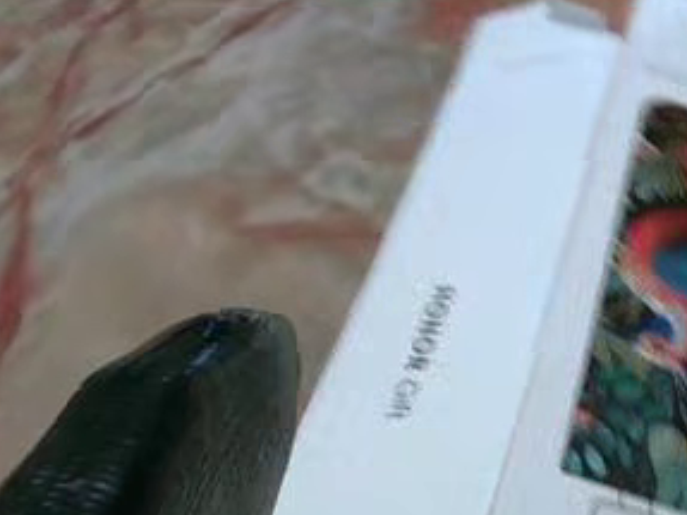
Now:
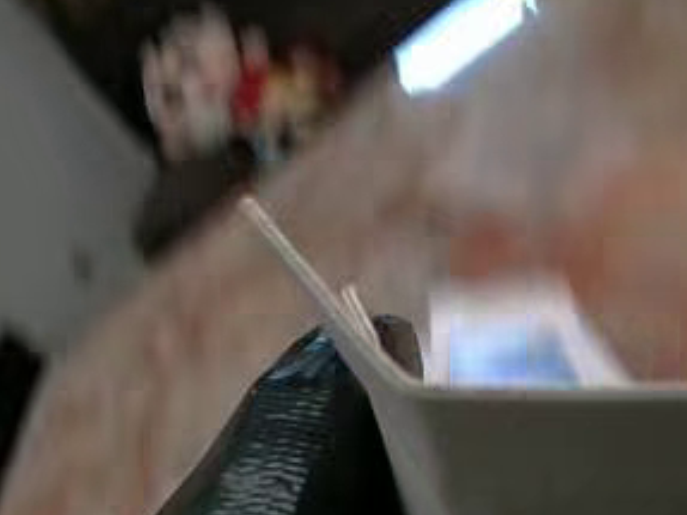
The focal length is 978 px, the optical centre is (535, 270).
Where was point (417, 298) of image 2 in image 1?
[381, 32]
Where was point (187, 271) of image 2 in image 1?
out of view
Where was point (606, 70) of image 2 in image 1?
out of view
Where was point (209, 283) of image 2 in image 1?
out of view
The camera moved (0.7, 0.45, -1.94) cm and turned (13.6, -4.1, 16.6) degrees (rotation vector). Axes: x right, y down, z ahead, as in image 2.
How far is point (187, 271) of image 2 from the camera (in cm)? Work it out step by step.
Match in image 1: out of view, so can't triangulate
Depth by eye: about 75.5 cm
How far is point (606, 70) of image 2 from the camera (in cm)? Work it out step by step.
Match in image 1: out of view, so can't triangulate
Depth by eye: about 53.7 cm
